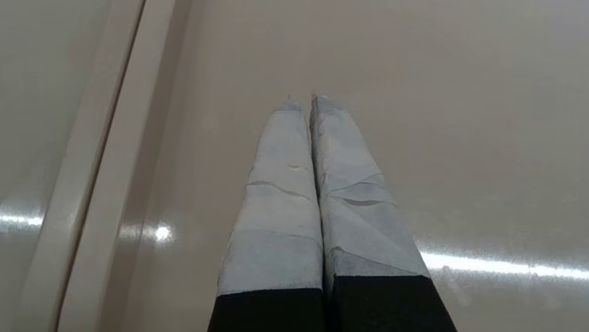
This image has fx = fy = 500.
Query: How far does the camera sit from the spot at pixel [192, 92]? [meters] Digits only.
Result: 0.255
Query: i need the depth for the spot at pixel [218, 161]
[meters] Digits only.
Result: 0.239
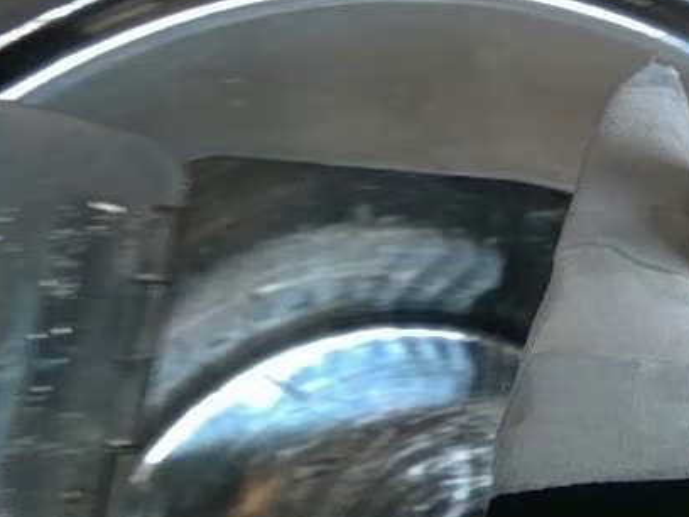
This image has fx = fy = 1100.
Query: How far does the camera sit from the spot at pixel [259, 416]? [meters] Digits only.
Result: 0.181
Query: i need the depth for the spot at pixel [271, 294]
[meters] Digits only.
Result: 0.187
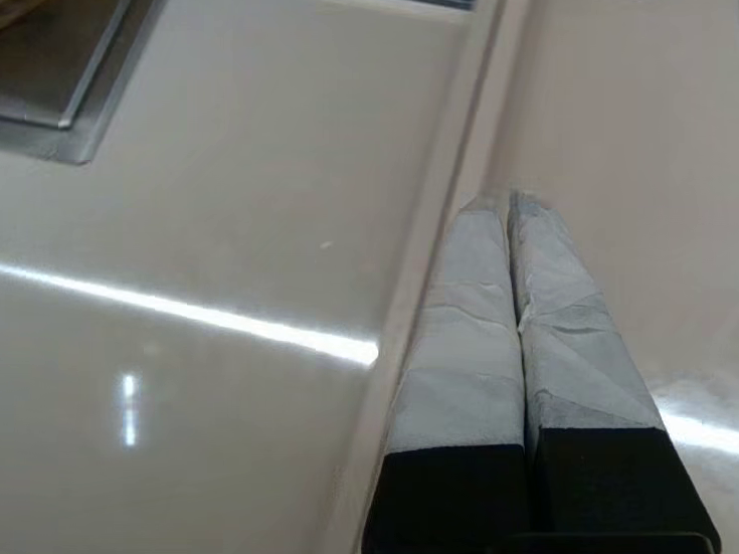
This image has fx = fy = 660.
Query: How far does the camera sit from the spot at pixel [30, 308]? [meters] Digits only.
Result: 0.410
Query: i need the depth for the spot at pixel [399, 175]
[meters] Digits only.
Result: 0.394
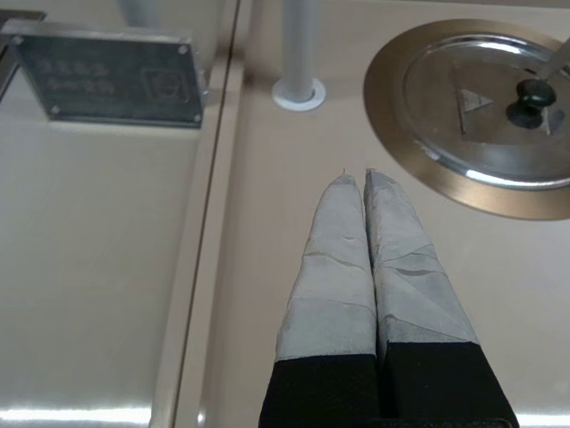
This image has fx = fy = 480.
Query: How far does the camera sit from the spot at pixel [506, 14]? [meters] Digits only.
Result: 0.616
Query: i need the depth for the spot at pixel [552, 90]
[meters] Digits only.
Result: 0.484
